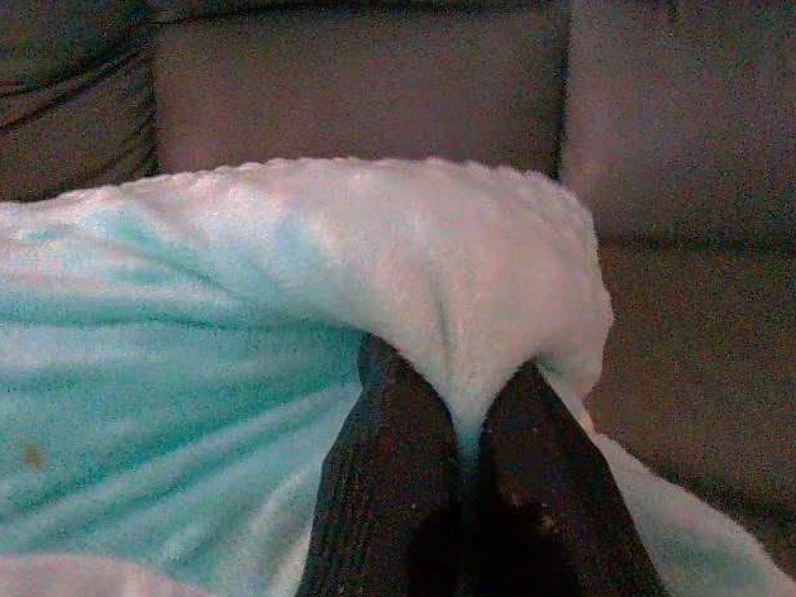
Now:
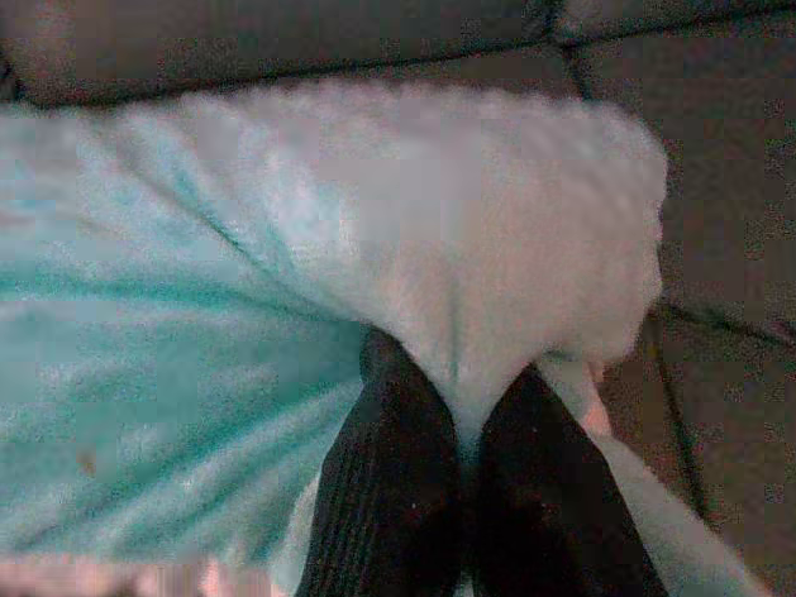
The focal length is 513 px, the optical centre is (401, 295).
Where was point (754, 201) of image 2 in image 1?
[642, 381]
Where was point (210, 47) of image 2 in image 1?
hidden
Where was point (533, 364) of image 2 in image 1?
on the gripper
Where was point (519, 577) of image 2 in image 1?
on the gripper
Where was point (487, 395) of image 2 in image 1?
moved
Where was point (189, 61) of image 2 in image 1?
hidden
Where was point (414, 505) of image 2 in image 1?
on the gripper
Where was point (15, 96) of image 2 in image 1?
hidden
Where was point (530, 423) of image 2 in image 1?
on the gripper
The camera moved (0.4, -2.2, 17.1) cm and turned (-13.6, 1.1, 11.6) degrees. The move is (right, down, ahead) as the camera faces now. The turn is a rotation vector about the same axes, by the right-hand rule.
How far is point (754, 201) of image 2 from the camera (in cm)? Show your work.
Same point in image 1: (642, 381)
Lens distortion: small
Without the rotation = (642, 381) rotated by (13.6, -1.1, -11.6) degrees = (630, 210)
Shift in x = 630 - 754 = -124 px
Pixels from centre = 630 - 401 = 229 px
Depth = (focal length * move right - pixels from centre * move ahead) / shift = (513 * 0.4 - 229 * 17.1) / (-124) = (205.2 - 3915.9) / (-124) = -3710.7 / (-124) = 29.9 cm
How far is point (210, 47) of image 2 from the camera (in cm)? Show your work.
Same point in image 1: hidden, so can't triangulate
Depth ~ 44.3 cm
